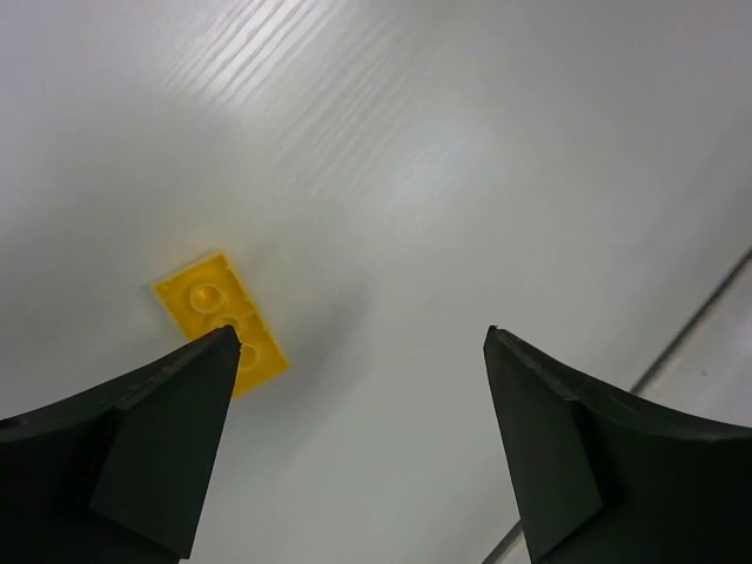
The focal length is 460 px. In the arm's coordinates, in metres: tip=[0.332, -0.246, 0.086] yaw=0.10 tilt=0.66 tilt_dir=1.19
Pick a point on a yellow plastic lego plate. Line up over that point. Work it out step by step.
Yellow plastic lego plate: pixel (205, 296)
Spot straight below the gripper: (308, 275)
Error right in the image ≈ -0.047 m
Error up in the image ≈ 0.002 m
Image right, in the arm's axes = (cos(yaw), sin(yaw)) = (cos(0.10), sin(0.10)) = (0.995, 0.100)
Image up, in the arm's axes = (-sin(yaw), cos(yaw)) = (-0.100, 0.995)
Move = error right * image right + error up * image up = -0.047 * (0.995, 0.100) + 0.002 * (-0.100, 0.995) = (-0.047, -0.003) m
New position = tip + move = (0.332, -0.246) + (-0.047, -0.003) = (0.285, -0.249) m
Distance to move = sqrt((-0.047)^2 + (-0.003)^2) = 0.047 m
Lined up before moving (within 0.02 m)? 0.047 >= 0.02, so no
